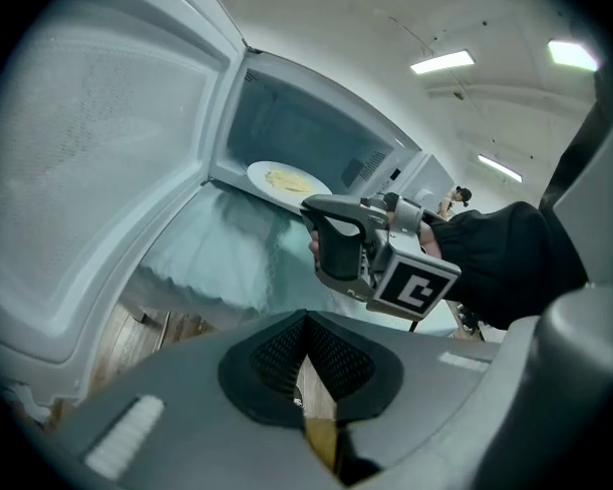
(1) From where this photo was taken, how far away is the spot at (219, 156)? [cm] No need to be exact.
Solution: 23 centimeters.
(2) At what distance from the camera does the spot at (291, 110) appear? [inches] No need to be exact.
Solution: Looks like 14 inches.
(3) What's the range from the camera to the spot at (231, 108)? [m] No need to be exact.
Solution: 0.17 meters from the camera.
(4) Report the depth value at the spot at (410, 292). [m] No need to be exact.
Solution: I'd say 0.11 meters.
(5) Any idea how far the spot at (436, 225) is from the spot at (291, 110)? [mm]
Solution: That's roughly 466 millimeters.
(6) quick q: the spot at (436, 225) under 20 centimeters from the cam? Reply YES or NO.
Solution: YES
